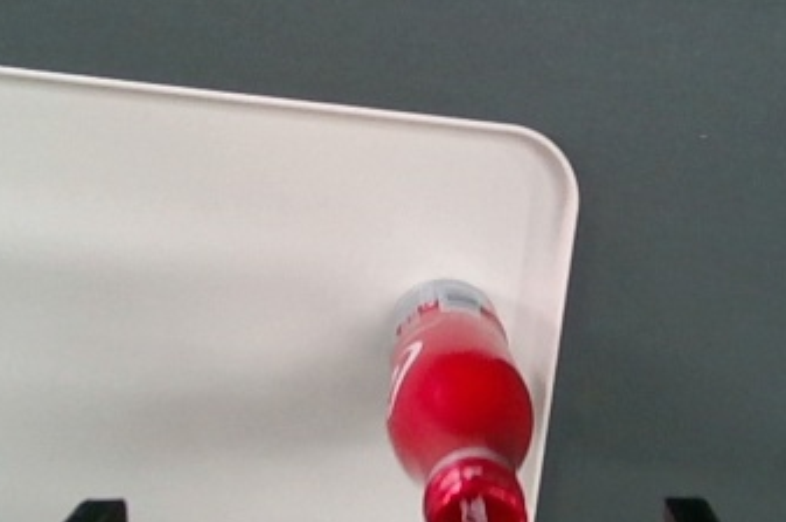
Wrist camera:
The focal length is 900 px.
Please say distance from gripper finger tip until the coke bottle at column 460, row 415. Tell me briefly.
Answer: About 0.127m straight-line.
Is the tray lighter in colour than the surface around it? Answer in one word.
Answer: Yes
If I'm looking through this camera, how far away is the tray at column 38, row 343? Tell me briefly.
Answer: About 0.411m from the camera.
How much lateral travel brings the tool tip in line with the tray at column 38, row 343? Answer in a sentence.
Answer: My estimate is 0.177m left.
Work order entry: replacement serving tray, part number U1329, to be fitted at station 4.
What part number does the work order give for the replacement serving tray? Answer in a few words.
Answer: U1329
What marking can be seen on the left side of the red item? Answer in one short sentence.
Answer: It has a curved white marking.
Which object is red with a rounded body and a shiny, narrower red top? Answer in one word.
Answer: Bottle
